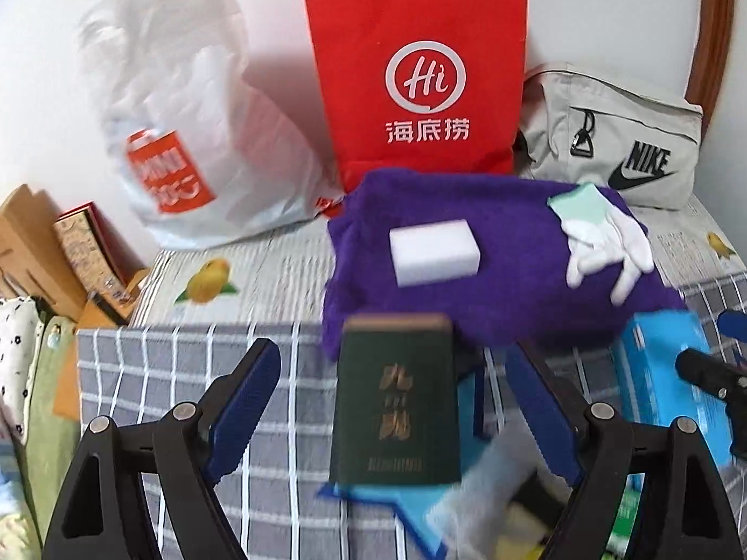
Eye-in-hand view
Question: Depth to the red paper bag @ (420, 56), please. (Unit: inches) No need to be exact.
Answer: 12 inches

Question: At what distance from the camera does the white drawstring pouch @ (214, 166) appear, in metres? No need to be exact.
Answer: 0.27 metres

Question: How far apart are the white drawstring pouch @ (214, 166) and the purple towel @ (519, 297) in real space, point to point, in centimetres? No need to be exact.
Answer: 32 centimetres

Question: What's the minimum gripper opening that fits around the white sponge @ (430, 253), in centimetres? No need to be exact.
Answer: 6 centimetres

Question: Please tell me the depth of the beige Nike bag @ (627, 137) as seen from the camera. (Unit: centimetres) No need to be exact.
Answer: 34 centimetres

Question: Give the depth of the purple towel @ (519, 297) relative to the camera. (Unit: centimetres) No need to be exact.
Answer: 30 centimetres

